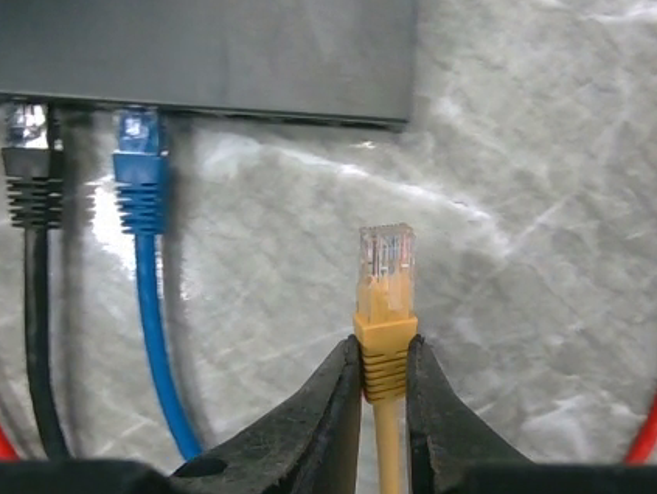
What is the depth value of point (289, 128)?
It's 0.188 m away.
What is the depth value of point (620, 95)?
It's 0.184 m away.
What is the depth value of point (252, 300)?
It's 0.192 m away.
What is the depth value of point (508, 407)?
It's 0.191 m away.
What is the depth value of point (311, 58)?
It's 0.163 m away.
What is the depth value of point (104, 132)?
It's 0.191 m away.
